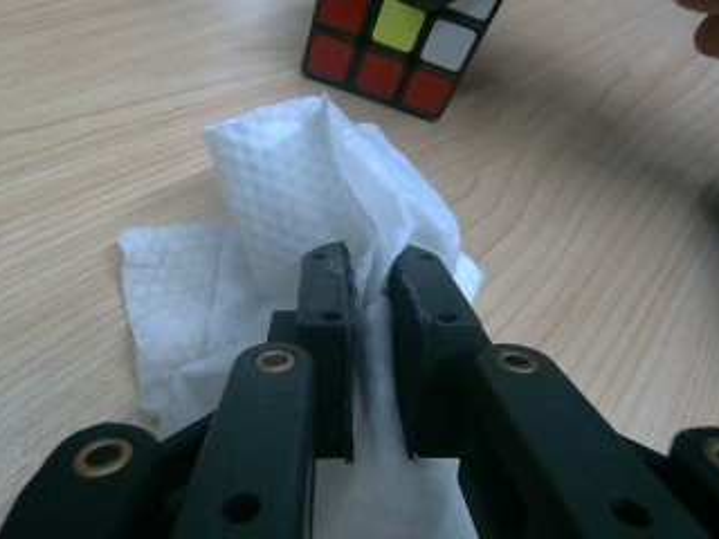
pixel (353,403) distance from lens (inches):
3.3
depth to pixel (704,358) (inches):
6.3
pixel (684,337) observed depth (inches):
6.4
